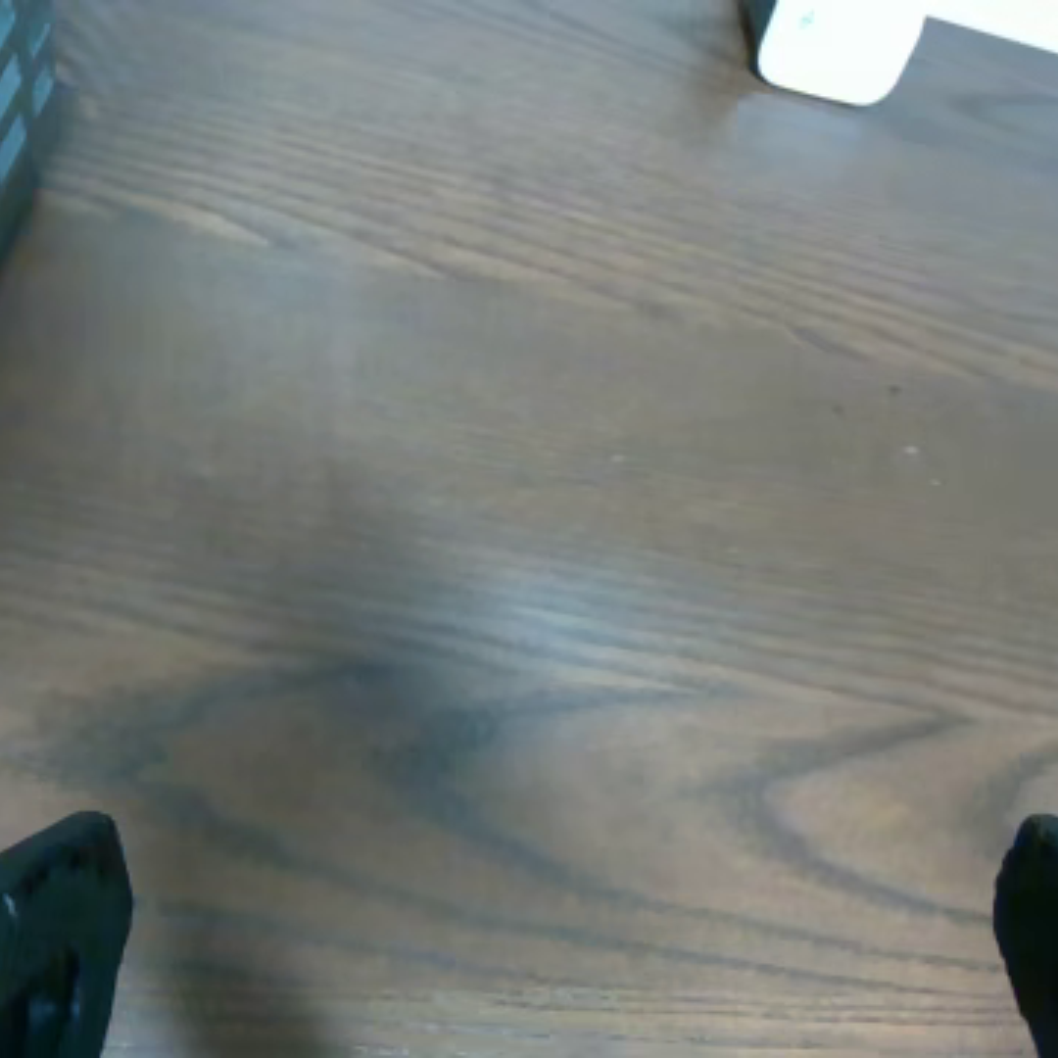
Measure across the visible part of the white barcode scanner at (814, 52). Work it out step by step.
Physical size ≈ 8.7 cm
Opposite edges: (756, 52), (909, 52)
Size in pixels = 909 − 756 = 153 px
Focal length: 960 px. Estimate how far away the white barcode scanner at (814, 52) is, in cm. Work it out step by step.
Depth = focal length × physical size ÷ size in pixels = 960 × 8.7 ÷ 153 = 54.6 cm
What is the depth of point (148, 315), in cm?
35.9
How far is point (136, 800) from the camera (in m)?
0.27
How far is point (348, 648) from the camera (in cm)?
31.4
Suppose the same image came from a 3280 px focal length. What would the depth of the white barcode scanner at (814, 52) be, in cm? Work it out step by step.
Depth = focal length × physical size ÷ size in pixels = 3280 × 8.7 ÷ 153 = 186.5 cm
